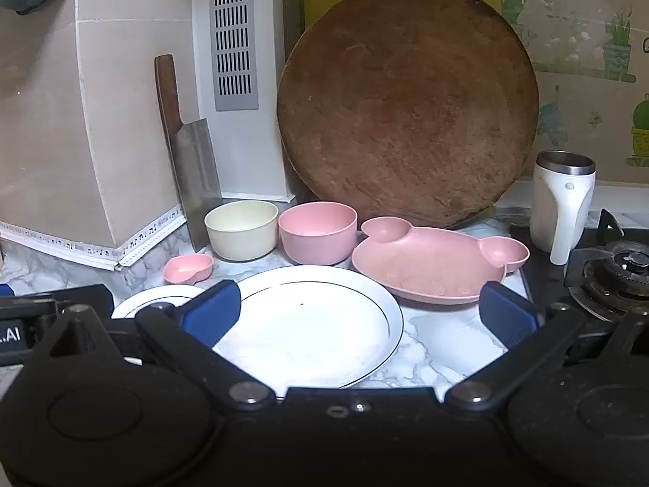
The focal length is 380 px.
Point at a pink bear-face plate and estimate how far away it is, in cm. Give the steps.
Position in the image: (427, 265)
Endpoints: (354, 249), (503, 276)
Span in the image = sqrt((503 - 354)**2 + (276 - 249)**2) = 151 px
Real span ~ 19.8 cm
Distance from the camera = focal length * real span / span in the image = 380 * 19.8 / 151 = 49.8 cm
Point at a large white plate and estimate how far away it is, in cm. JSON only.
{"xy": [312, 327], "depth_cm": 39.5}
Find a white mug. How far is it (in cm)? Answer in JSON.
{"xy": [562, 176], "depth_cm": 44.9}
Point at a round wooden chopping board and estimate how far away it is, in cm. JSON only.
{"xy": [408, 96], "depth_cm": 51.5}
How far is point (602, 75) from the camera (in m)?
0.56
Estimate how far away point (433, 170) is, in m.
0.56
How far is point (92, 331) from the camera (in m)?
0.07
